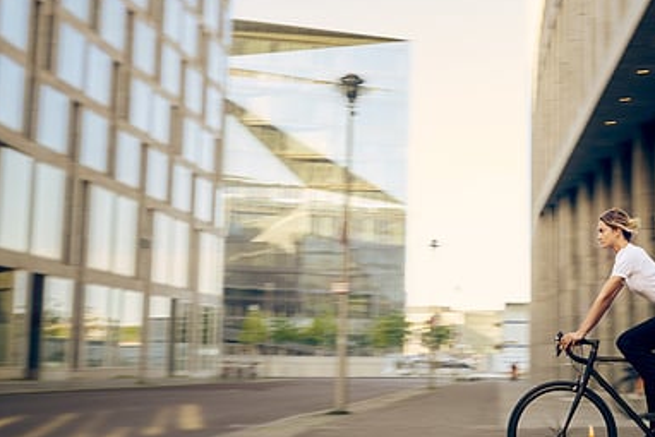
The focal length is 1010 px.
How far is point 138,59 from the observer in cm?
5238

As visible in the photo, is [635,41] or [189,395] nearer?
[635,41]

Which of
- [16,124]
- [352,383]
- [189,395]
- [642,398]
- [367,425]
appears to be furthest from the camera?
[352,383]

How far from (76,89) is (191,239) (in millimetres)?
15699

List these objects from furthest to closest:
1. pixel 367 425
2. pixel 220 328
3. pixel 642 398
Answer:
pixel 220 328 → pixel 367 425 → pixel 642 398

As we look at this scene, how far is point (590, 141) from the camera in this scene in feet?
114

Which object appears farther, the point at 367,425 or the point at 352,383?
the point at 352,383

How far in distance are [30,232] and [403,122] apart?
38.2 metres

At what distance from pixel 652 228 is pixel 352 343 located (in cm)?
4680

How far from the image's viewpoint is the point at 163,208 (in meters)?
55.3

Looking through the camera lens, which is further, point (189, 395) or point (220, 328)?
point (220, 328)

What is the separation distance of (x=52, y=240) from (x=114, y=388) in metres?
7.36

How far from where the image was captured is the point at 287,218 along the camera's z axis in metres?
73.0

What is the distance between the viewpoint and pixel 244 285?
73988 millimetres

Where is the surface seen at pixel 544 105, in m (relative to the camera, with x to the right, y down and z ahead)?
(10.92, -5.72, 50.07)

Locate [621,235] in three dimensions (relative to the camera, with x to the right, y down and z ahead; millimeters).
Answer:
(2056, 118, 6885)

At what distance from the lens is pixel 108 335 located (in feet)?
161

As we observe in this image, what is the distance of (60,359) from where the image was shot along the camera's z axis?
1756 inches

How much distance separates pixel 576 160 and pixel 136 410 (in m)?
23.8

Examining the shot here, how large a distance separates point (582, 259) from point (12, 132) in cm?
2397

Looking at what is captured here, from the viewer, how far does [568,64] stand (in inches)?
1510

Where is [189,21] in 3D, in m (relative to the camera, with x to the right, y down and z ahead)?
(-7.91, -11.42, 59.84)

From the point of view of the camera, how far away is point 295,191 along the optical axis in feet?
240
